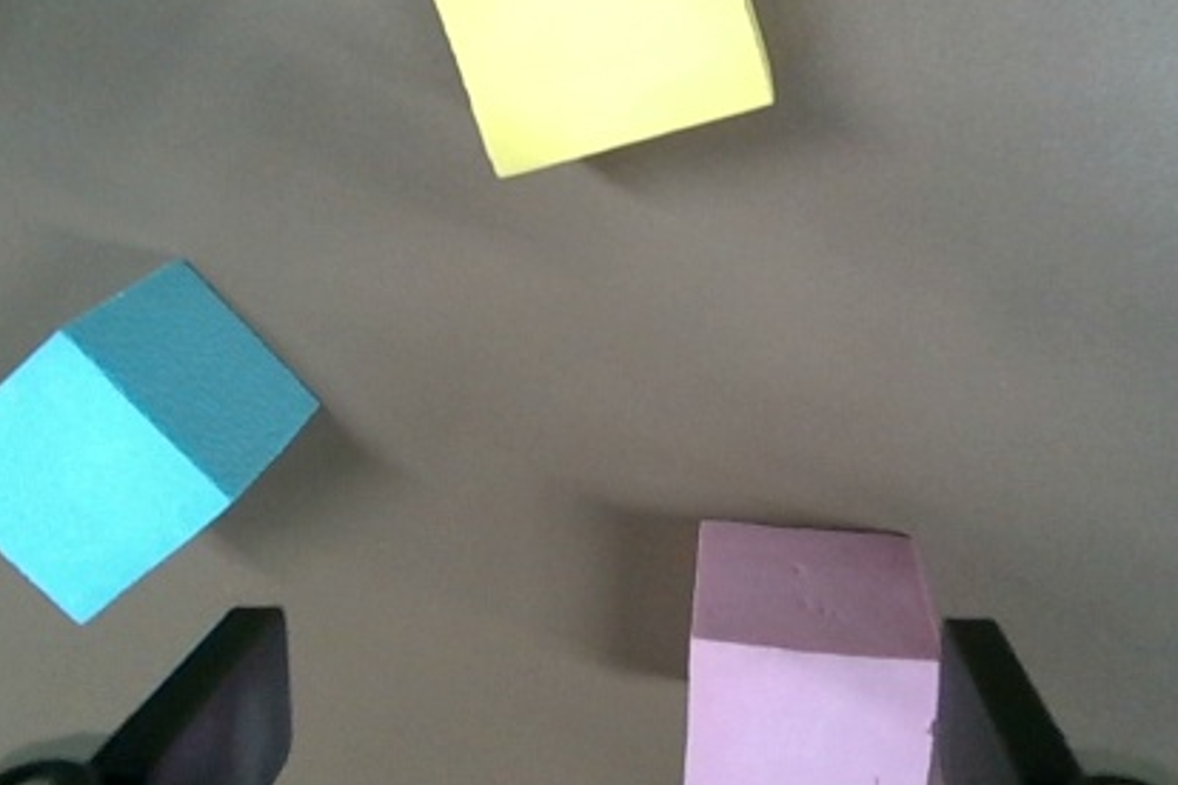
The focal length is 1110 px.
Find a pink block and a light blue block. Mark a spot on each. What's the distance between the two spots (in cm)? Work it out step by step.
Pink block: pixel (811, 640), depth: about 28.1 cm
Light blue block: pixel (141, 421), depth: about 27.1 cm
Offset across the image: about 17.6 cm
Depth offset = 28.1 - 27.1 = 1.0 cm
Total distance = sqrt(offset across the image^2 + depth offset^2) = sqrt(17.6^2 + 1.0^2) = 17.6 cm
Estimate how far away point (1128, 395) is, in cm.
31.1
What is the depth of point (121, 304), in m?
0.290
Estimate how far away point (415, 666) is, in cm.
35.6
